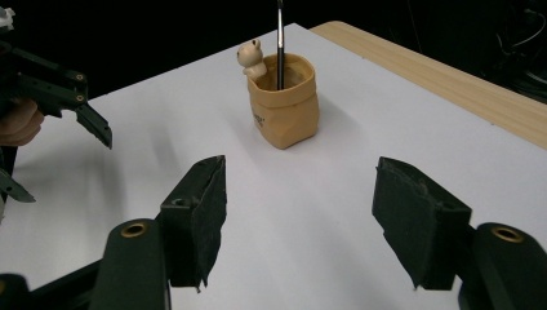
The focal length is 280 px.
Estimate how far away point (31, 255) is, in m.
0.27
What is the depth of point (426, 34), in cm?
125.0
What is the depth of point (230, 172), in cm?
30.6
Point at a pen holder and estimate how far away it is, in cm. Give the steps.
Pixel: (285, 107)
Edges: (250, 105), (316, 97)
Span in the image = √((316 − 250)² + (105 − 97)²) = 66 px
Actual span ≈ 7.1 cm
Distance = focal length × actual span / span in the image = 280 × 7.1 / 66 = 30.1 cm
